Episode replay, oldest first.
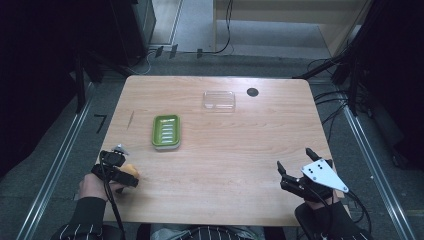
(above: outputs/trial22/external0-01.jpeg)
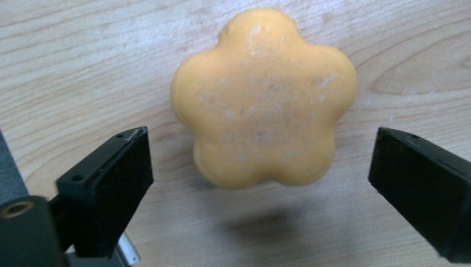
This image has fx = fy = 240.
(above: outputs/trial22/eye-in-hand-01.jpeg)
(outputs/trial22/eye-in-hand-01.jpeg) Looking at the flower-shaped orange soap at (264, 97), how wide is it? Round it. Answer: 6 centimetres
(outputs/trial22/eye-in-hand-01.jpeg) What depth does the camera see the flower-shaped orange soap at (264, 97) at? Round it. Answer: 8 centimetres
